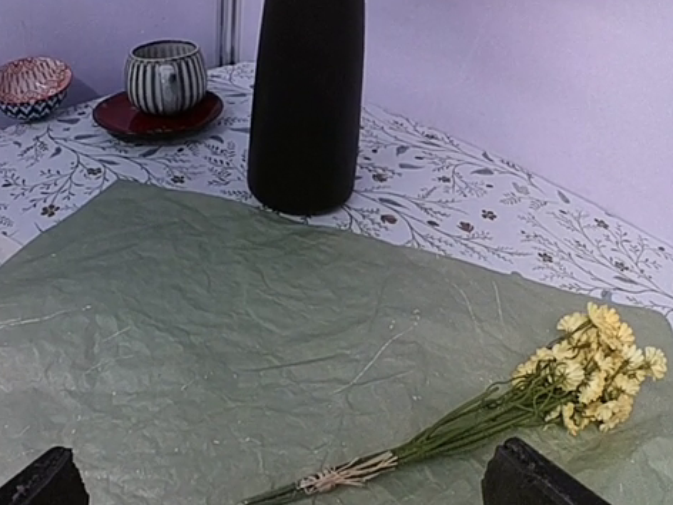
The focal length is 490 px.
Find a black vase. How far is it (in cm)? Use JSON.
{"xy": [307, 109], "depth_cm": 36.7}
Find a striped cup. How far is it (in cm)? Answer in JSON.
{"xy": [167, 73], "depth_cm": 49.9}
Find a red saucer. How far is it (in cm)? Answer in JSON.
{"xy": [116, 116], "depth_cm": 55.2}
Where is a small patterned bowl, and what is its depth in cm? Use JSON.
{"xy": [27, 87], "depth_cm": 60.5}
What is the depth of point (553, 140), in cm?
49.5
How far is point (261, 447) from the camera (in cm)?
23.9
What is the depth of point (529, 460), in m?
0.08
